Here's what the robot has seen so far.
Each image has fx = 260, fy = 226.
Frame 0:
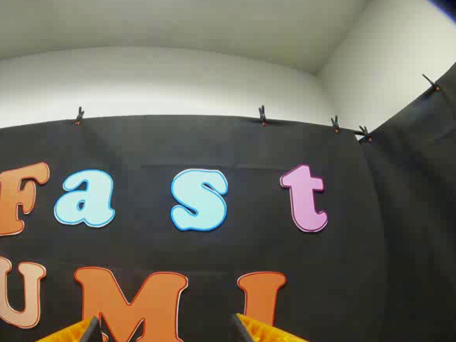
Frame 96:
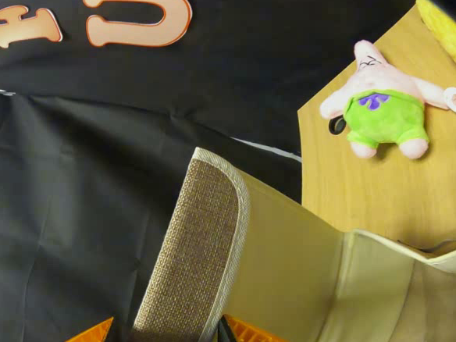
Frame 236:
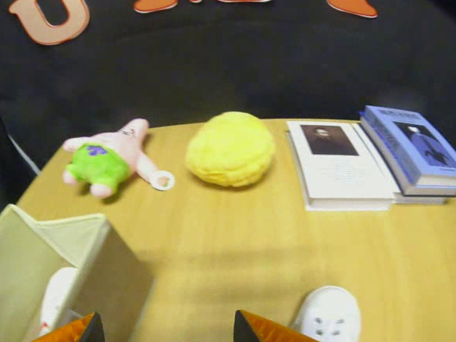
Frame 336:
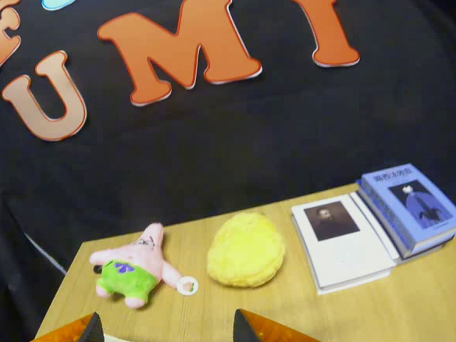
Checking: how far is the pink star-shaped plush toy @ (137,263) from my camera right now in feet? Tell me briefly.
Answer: 1.5 feet, roughly.
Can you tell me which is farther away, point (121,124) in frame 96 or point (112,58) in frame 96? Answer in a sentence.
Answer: Point (121,124) in frame 96 is further away.
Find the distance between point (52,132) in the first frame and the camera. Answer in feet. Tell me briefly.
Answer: About 3.2 feet.
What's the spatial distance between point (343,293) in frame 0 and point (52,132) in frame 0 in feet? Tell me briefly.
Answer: approx 4.7 feet
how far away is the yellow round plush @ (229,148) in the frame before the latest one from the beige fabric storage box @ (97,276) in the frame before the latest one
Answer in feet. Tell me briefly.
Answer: About 1.0 feet.
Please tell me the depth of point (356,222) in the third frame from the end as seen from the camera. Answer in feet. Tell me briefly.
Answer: About 1.4 feet from the camera.
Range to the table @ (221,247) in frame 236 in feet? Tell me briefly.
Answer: 1.2 feet from the camera.
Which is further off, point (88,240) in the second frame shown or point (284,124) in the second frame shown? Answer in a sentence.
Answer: I'd go with point (284,124) in the second frame shown.
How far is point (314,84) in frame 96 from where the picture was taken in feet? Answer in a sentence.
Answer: The camera is 2.4 feet from point (314,84) in frame 96.
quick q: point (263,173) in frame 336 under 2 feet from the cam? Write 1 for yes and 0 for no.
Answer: 0
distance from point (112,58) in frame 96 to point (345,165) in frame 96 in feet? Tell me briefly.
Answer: Close to 2.5 feet.
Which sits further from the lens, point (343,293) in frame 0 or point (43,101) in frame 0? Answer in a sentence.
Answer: It would be point (43,101) in frame 0.
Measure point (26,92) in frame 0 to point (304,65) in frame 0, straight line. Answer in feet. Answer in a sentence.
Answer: I'd say 9.1 feet.
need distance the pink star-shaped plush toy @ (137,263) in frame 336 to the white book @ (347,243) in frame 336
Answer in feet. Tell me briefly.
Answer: Just about 1.5 feet.
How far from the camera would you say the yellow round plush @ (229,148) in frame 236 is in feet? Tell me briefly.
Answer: Roughly 1.4 feet from the viewpoint.
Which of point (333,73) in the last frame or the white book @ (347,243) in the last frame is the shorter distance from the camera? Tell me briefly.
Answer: The white book @ (347,243) in the last frame.
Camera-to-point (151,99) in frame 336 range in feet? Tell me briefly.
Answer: Around 2.1 feet.
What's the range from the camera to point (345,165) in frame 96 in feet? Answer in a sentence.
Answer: The depth is 1.6 feet.
